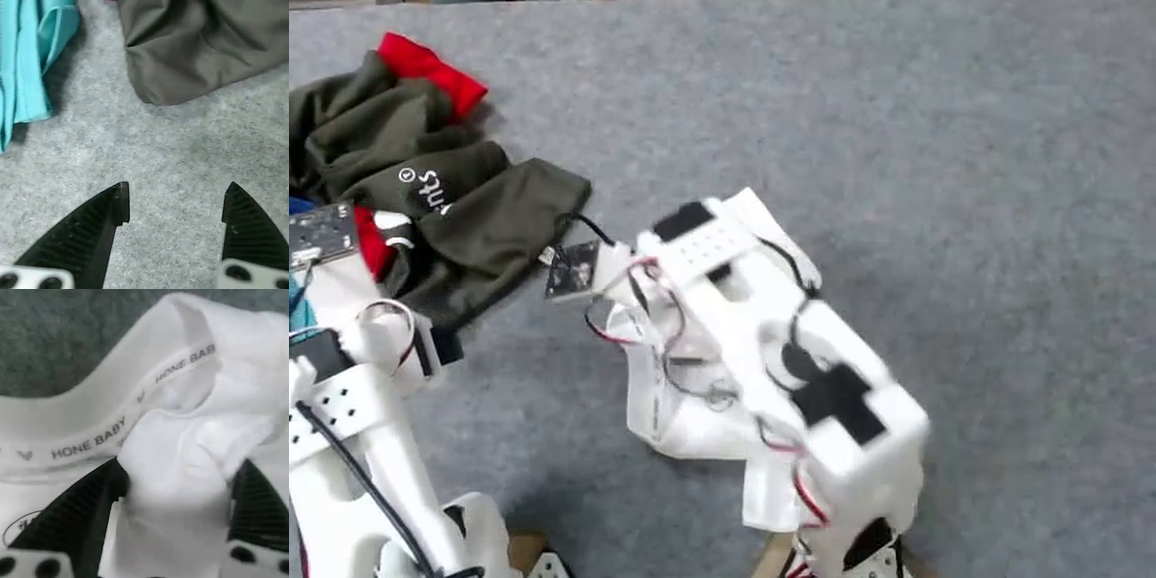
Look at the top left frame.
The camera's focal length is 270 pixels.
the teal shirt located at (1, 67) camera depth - 0.173 m
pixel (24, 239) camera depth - 0.196 m
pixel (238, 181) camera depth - 0.189 m
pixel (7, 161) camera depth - 0.191 m
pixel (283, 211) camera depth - 0.191 m
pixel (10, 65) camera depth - 0.172 m
